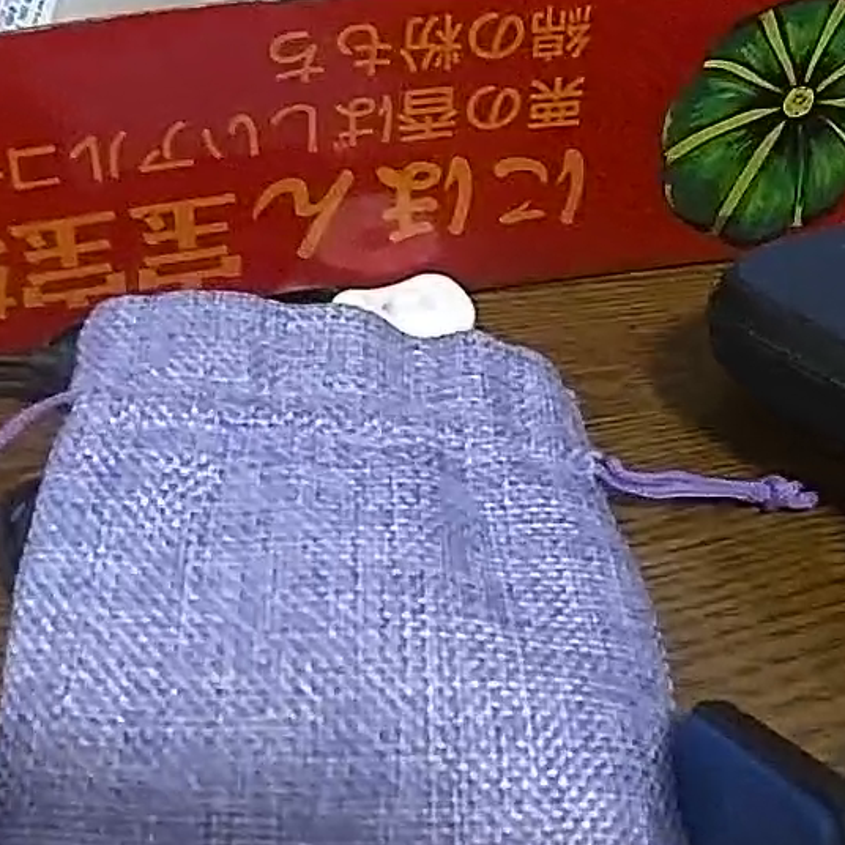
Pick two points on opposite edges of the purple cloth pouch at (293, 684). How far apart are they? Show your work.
Real size ≈ 9.0 cm
Edges: (5, 679), (669, 691)
Size in the image = √((669 - 5)² + (691 - 679)²) = 664 px
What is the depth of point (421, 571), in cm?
16.4
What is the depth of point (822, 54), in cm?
21.8
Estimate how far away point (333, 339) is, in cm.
19.9
